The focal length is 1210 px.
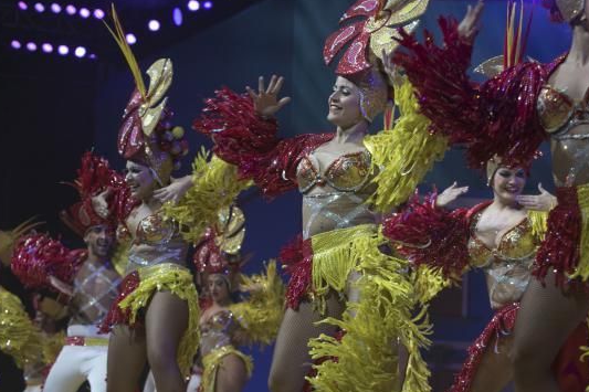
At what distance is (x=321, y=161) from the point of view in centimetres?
478

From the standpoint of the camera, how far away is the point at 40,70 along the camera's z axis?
1180cm

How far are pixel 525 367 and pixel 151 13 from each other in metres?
8.10

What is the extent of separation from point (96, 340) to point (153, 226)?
1.20m

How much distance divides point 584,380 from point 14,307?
14.5 feet

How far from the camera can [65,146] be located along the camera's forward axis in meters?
11.8

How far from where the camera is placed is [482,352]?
4.42 m

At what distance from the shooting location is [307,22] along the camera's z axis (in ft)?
32.9

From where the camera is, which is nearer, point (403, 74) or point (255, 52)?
point (403, 74)

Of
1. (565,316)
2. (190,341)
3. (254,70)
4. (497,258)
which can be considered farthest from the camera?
(254,70)

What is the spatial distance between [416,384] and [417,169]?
1175 millimetres

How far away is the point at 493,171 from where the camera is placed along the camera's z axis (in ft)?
16.8

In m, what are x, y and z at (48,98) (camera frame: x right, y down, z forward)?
(-2.40, -0.95, 11.84)

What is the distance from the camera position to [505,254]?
4706 millimetres

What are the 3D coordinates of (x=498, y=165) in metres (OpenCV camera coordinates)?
(0.85, -0.13, 5.00)

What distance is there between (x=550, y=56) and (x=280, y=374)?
235 inches

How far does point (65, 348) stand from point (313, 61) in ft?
13.4

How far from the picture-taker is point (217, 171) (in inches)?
222

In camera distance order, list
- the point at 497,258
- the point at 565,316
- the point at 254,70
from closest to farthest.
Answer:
the point at 565,316 < the point at 497,258 < the point at 254,70

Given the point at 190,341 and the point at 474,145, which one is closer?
the point at 474,145

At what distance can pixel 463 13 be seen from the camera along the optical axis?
32.5ft

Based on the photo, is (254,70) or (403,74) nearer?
(403,74)

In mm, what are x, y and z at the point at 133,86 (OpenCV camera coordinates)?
(-1516, -1028, 11396)
